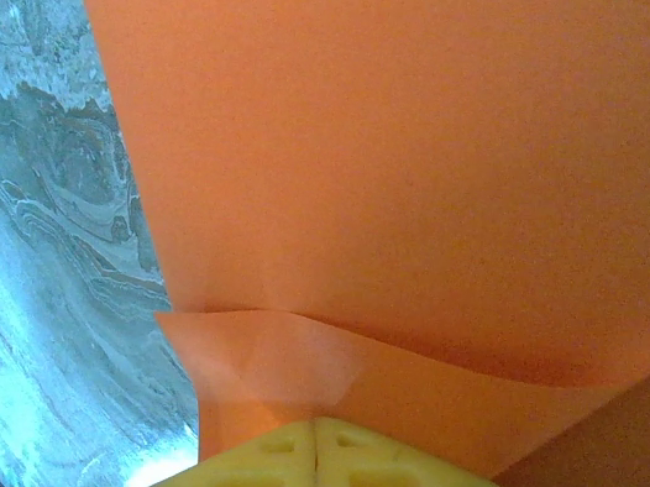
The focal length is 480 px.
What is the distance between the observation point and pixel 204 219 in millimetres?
95

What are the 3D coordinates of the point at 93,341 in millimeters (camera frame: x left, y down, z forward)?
(75, 32, 154)

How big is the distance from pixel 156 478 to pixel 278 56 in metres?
0.144

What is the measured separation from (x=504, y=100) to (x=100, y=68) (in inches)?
3.38

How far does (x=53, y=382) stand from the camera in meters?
0.196

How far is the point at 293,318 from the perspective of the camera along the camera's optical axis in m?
0.087

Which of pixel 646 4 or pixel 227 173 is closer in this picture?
pixel 646 4

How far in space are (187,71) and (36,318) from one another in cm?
14.4

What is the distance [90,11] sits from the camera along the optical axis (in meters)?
0.098

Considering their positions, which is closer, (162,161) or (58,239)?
(162,161)

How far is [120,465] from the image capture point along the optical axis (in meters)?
0.175

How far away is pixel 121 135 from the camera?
10.5 cm

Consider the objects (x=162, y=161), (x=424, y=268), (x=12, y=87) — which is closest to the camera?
(x=424, y=268)

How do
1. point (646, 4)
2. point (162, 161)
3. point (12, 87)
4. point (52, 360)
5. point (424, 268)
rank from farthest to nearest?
point (52, 360) → point (12, 87) → point (162, 161) → point (424, 268) → point (646, 4)

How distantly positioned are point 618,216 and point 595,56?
1.6 centimetres

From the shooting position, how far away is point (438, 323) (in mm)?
69

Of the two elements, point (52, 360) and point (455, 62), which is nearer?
point (455, 62)

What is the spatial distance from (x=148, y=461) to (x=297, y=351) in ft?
0.327

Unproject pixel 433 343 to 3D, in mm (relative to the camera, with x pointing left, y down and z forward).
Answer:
(-16, 15, 70)

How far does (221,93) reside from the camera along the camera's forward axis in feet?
0.267

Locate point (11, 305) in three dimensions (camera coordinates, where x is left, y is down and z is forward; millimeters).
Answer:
(134, 27, 200)

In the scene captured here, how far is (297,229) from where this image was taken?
8.1cm

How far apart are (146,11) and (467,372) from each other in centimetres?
8.2
